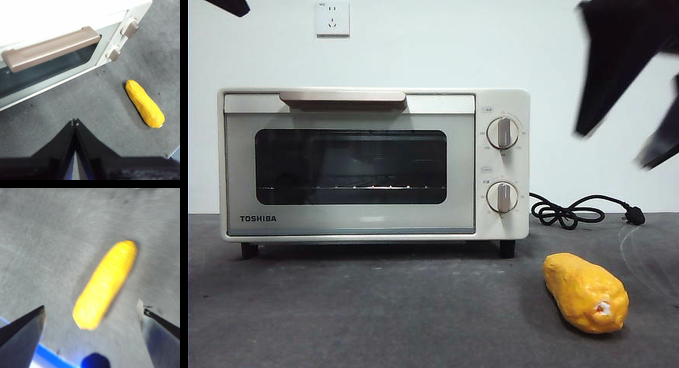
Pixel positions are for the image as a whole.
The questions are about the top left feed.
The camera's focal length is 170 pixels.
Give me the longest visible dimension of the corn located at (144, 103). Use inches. 5.3 in
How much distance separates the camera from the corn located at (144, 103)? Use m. 0.404 m
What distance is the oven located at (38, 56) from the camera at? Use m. 0.208 m
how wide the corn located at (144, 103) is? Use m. 0.042 m
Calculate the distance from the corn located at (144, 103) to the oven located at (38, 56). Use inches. 11.6 in
